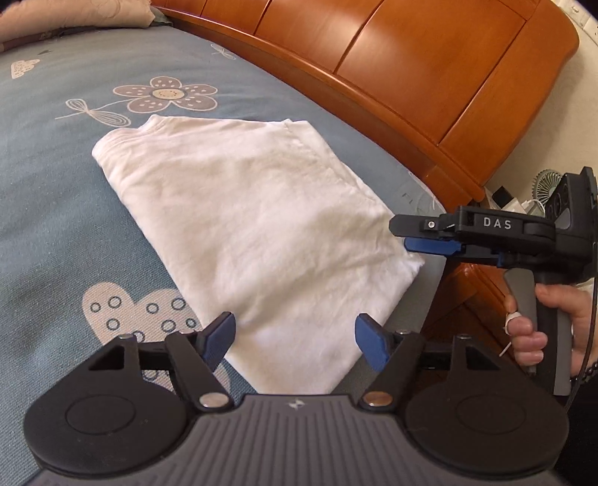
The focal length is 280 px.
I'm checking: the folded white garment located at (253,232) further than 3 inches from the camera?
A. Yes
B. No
A. Yes
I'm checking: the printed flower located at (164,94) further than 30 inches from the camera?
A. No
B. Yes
A. No
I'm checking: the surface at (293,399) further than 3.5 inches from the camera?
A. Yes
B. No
B. No
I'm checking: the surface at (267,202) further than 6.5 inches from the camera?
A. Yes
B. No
A. Yes
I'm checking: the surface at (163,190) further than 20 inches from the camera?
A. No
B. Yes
A. No
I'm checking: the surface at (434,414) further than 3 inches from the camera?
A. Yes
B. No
B. No
